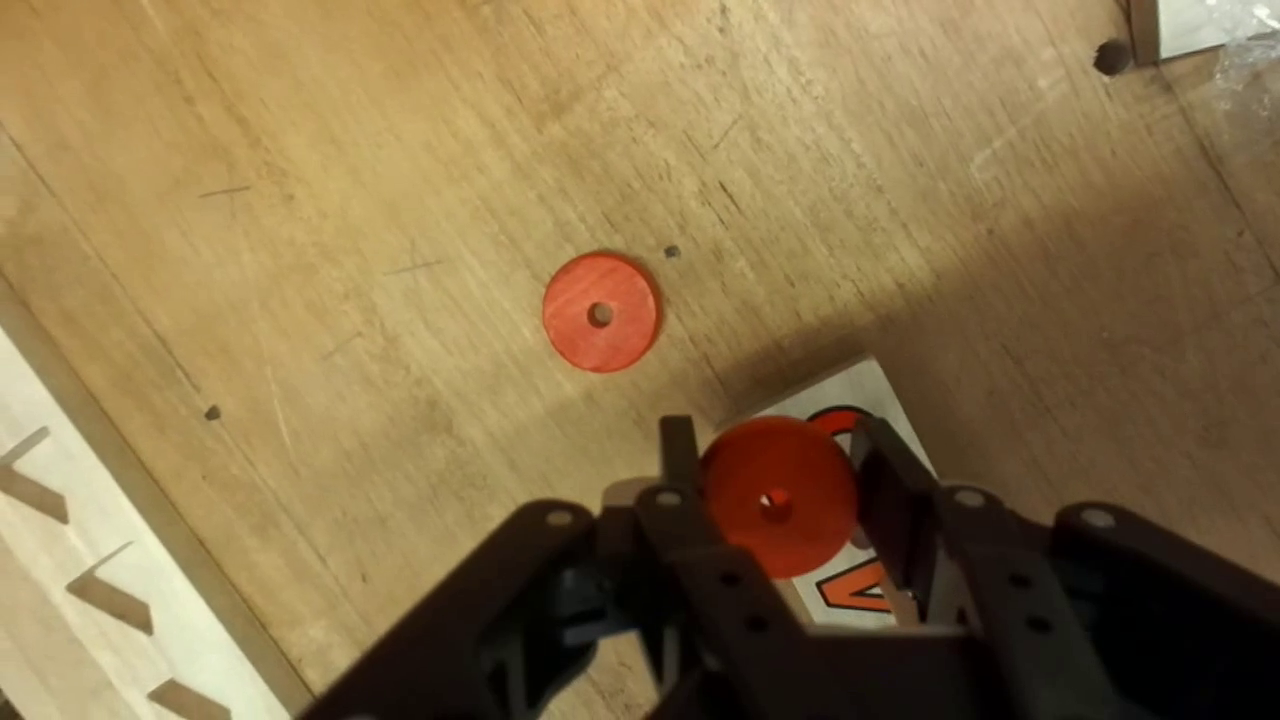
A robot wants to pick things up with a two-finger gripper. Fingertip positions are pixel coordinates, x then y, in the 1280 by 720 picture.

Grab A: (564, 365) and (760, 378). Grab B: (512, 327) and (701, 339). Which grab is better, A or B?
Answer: B

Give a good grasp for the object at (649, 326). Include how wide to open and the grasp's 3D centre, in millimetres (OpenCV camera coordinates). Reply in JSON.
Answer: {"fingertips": [[557, 229], [653, 390]], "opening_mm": 59, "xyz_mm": [-12, -17, 231]}

